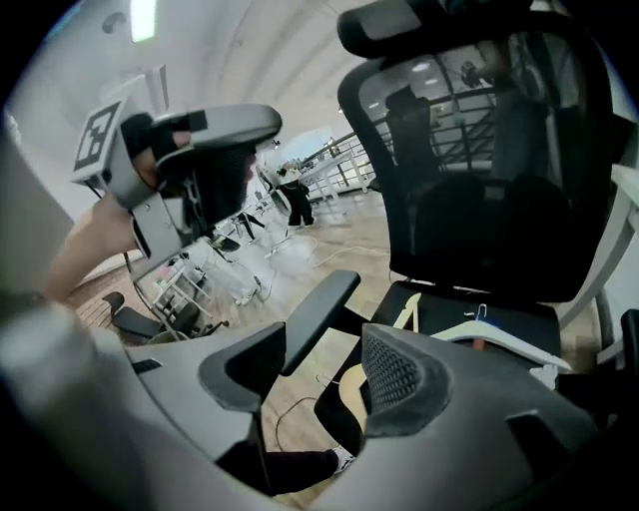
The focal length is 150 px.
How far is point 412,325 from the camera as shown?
0.301 meters

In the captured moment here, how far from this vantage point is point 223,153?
0.100 metres

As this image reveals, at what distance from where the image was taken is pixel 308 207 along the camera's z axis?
8.108ft

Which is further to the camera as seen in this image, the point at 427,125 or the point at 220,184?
the point at 427,125

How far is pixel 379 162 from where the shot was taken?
27.5 cm

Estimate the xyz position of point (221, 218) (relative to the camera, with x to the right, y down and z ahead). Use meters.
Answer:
(-0.104, -0.034, 0.140)

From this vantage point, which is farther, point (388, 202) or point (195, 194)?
point (388, 202)

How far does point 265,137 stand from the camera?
0.111 metres

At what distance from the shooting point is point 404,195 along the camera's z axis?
0.273 meters

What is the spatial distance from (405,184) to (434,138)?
0.100 meters

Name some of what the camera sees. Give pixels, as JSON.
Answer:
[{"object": "white hanger", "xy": [486, 330]}]

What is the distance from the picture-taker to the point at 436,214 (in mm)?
245

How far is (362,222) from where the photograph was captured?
179.9cm

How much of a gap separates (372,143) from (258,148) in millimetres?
250

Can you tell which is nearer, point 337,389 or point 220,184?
point 220,184

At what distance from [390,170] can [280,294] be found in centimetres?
147.2

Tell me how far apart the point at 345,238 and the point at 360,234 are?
17.8 cm

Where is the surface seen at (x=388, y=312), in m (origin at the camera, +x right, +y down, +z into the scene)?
(0.177, 0.161, 0.361)
